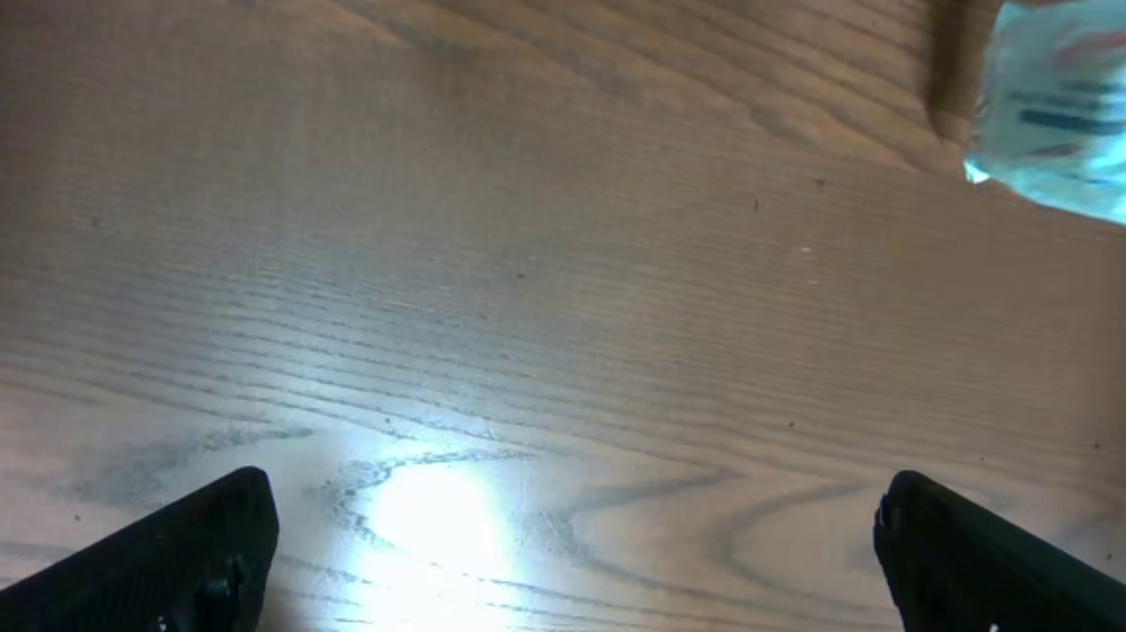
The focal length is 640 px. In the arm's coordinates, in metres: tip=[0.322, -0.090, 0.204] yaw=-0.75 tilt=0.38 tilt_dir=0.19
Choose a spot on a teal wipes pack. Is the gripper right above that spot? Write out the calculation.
Teal wipes pack: pixel (1099, 180)
Going straight down, the gripper lands at: (465, 287)
Offset right in the picture: about 0.259 m
Offset up in the picture: about 0.053 m
Picture right, in the arm's axes = (cos(yaw), sin(yaw)) = (cos(-0.75), sin(-0.75)) = (0.732, -0.682)
Picture up, in the arm's axes = (-sin(yaw), cos(yaw)) = (0.682, 0.732)
Move = offset right * picture right + offset up * picture up = 0.259 * (0.732, -0.682) + 0.053 * (0.682, 0.732) = (0.226, -0.138) m
Target = tip + move = (0.322, -0.090) + (0.226, -0.138) = (0.548, -0.228) m
Length of the move = sqrt(0.226^2 + (-0.138)^2) = 0.265 m
Lined up (within 0.02 m)? 0.265 >= 0.02, so no
